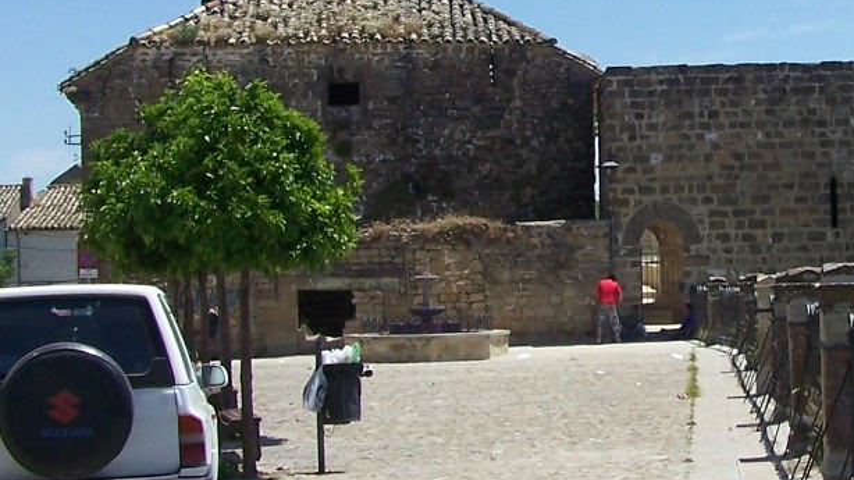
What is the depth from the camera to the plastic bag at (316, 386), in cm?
1261.7
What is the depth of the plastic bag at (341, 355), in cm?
1325.0
